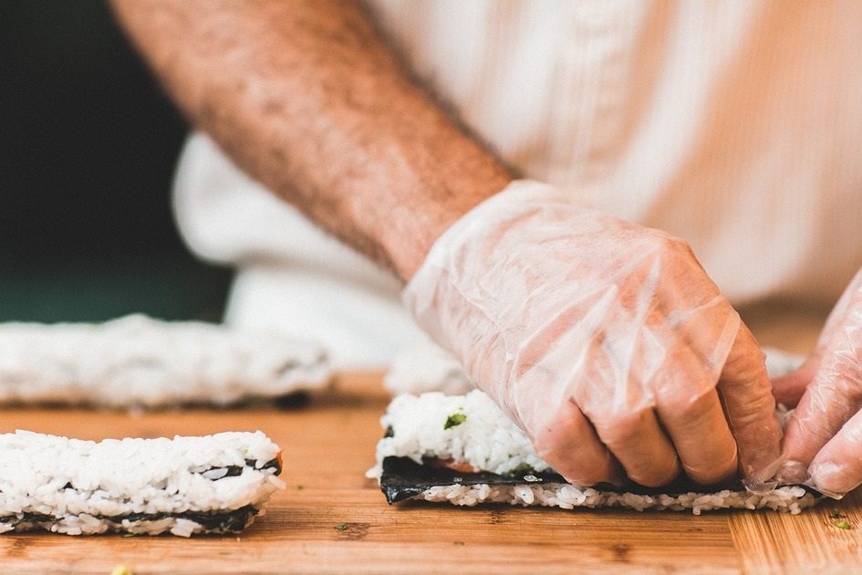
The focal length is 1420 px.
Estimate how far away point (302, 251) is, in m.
0.840
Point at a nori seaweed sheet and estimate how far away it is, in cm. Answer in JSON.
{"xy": [431, 475], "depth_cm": 60.9}
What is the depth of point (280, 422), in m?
0.728
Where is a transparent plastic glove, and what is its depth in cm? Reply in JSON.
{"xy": [598, 342], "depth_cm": 56.7}
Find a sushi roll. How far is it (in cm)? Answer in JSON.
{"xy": [514, 466], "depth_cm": 60.7}
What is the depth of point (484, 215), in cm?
63.5
